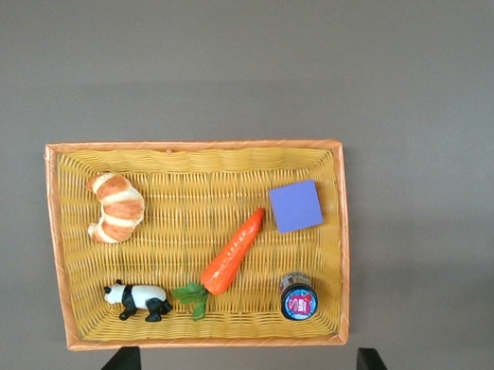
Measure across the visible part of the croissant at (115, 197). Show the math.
Physical span ≈ 9.3 cm
Edges: (114, 174), (117, 241)
Span in pixels = √((117 − 114)² + (241 − 174)²) = 67 px
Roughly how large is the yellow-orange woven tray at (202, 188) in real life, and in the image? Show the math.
Physical span ≈ 39.6 cm
Edges: (53, 246), (347, 241)
Span in pixels = √((347 − 53)² + (246 − 241)²) = 294 px
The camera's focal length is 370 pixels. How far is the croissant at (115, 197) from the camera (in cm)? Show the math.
Depth = focal length × physical span / span in pixels = 370 × 9.3 / 67 = 51.4 cm
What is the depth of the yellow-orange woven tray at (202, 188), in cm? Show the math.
Depth = focal length × physical span / span in pixels = 370 × 39.6 / 294 = 49.8 cm
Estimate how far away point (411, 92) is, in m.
0.544
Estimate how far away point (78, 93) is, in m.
0.531
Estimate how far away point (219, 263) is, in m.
0.526
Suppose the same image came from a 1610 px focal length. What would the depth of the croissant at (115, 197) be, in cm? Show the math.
Depth = focal length × physical span / span in pixels = 1610 × 9.3 / 67 = 223.5 cm
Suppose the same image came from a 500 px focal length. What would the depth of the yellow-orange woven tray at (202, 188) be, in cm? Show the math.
Depth = focal length × physical span / span in pixels = 500 × 39.6 / 294 = 67.3 cm
